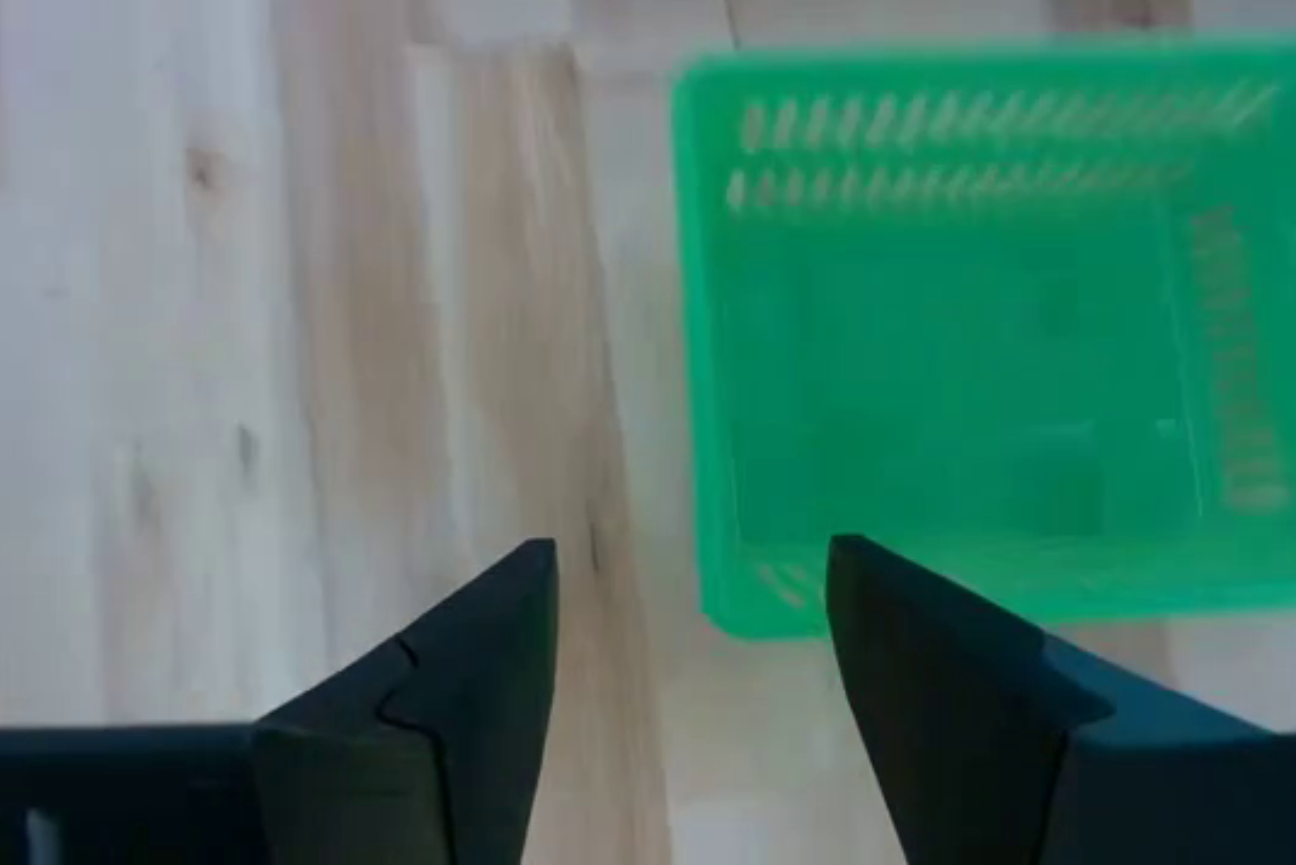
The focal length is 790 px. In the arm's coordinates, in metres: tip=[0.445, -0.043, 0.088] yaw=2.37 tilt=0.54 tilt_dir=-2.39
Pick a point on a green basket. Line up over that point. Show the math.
Green basket: pixel (1035, 248)
Going straight down, the gripper lands at: (651, 581)
Gap right in the image ~ 0.104 m
Gap up in the image ~ 0.088 m
Image right, in the arm's axes = (cos(yaw), sin(yaw)) = (cos(2.37), sin(2.37)) = (-0.717, 0.697)
Image up, in the arm's axes = (-sin(yaw), cos(yaw)) = (-0.697, -0.717)
Move = gap right * image right + gap up * image up = 0.104 * (-0.717, 0.697) + 0.088 * (-0.697, -0.717) = (-0.136, 0.009) m
Goal = tip + move = (0.445, -0.043) + (-0.136, 0.009) = (0.309, -0.034) m
Distance to move = sqrt((-0.136)**2 + 0.009**2) = 0.136 m
Lined up already (within 0.02 m)? 0.136 >= 0.02, so no
